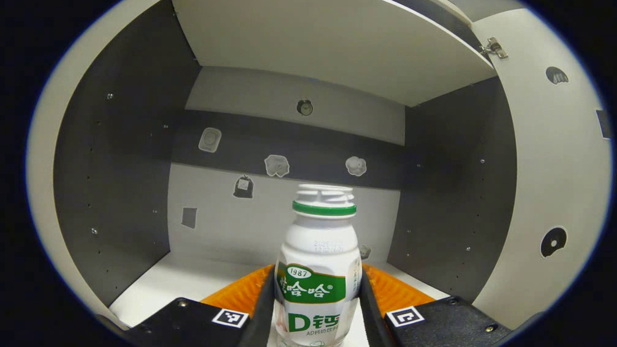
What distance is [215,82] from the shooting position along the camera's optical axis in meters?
0.32

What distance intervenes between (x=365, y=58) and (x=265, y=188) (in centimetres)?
31.0

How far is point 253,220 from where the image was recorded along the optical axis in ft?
1.12

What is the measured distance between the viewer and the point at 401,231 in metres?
0.39

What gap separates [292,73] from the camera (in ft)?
1.12

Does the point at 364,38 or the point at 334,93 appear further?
the point at 334,93

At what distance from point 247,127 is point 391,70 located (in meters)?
0.28

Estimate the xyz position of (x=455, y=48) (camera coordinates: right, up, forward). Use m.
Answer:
(0.211, 0.207, 0.163)

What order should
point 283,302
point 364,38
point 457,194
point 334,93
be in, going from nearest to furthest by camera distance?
point 283,302 < point 364,38 < point 457,194 < point 334,93

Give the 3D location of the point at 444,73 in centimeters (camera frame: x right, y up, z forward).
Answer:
(23.4, 19.7, 23.6)

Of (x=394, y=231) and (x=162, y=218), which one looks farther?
(x=394, y=231)

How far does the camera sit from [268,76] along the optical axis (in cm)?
33.8

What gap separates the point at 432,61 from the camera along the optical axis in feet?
0.71

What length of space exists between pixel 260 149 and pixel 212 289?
0.29m

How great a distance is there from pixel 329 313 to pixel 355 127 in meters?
0.36

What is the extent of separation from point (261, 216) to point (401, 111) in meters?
0.40

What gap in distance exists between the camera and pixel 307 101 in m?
0.36

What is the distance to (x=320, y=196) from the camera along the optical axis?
110 mm

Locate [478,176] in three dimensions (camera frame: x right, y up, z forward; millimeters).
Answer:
(264, -7, 219)

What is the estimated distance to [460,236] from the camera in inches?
9.20

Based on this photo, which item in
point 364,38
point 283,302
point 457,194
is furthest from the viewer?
point 457,194

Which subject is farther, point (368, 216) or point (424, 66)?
point (368, 216)

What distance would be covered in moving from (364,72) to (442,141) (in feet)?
0.69
